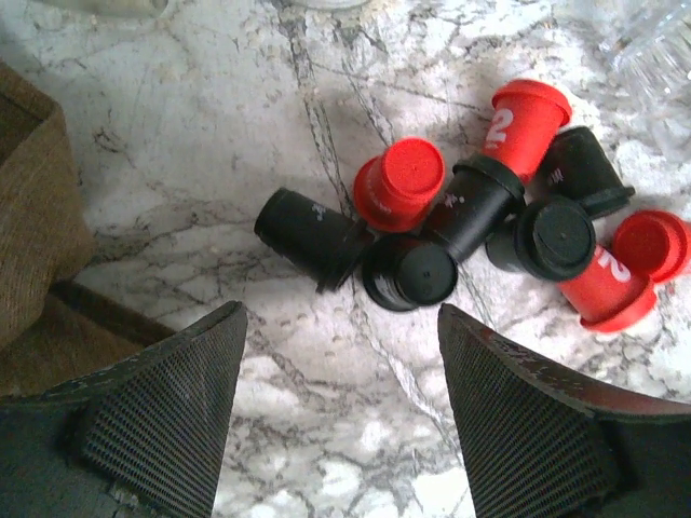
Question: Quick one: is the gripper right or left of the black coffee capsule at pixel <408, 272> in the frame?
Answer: left

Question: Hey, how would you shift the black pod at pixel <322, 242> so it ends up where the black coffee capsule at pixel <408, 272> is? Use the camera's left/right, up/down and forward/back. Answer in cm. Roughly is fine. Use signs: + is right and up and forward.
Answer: 3, -1, 0

